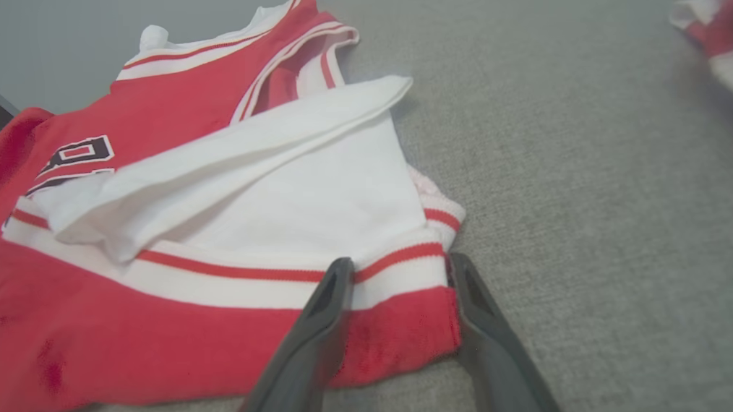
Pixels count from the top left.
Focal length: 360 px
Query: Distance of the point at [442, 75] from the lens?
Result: Approx. 15.3 centimetres.
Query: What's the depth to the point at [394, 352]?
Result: Approx. 8.9 centimetres.
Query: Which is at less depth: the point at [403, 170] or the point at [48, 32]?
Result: The point at [403, 170].
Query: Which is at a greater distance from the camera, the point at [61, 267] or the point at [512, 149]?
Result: The point at [61, 267].
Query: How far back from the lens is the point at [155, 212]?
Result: Approx. 13.3 centimetres.
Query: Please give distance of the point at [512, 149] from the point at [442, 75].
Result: Approx. 5.6 centimetres.
